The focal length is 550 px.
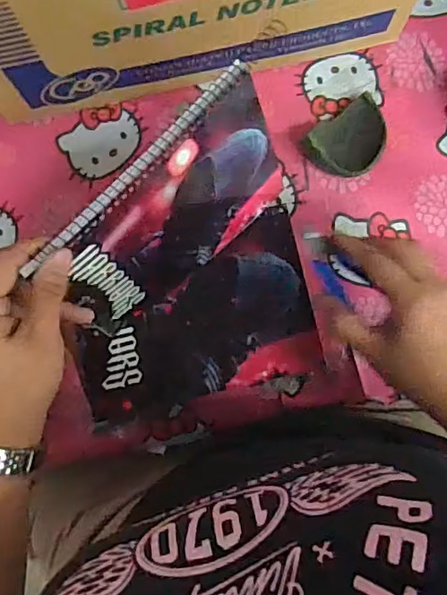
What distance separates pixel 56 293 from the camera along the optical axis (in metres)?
0.34

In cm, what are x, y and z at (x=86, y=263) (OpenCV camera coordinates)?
(-9.2, -2.4, 36.8)

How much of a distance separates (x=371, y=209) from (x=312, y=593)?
1.271 ft

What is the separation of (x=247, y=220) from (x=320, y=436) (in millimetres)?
207

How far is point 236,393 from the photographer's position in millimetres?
520

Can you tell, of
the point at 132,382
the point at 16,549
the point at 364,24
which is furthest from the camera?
the point at 364,24

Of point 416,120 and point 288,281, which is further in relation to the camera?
point 416,120

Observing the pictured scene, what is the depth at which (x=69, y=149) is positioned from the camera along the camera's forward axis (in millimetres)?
552

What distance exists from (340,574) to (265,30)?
0.43 meters

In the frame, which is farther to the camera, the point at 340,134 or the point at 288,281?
the point at 340,134

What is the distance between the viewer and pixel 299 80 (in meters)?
0.56

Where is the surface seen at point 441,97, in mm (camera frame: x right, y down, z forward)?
(226, -208, 555)

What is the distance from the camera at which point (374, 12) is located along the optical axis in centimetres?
50.9

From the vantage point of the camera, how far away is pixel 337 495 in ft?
0.87

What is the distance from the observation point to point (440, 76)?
556 mm

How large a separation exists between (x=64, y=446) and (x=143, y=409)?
3.22 inches

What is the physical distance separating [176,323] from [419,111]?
334mm

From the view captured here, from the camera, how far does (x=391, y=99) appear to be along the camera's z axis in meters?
0.56

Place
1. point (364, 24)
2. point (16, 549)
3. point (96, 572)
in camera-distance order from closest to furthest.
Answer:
point (96, 572), point (16, 549), point (364, 24)

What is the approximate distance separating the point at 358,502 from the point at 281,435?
25.9cm

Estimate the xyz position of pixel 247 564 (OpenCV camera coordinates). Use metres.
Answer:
(0.011, 0.117, 0.248)

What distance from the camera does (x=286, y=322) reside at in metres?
0.47

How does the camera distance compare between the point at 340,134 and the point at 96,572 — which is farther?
the point at 340,134
